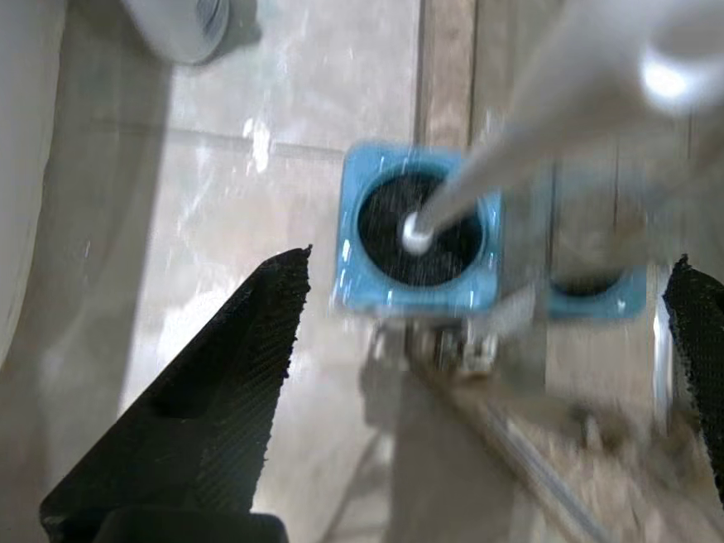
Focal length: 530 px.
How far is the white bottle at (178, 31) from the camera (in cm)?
41.6
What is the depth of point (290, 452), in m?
0.481
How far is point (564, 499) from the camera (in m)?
0.480
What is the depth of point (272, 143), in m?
0.481
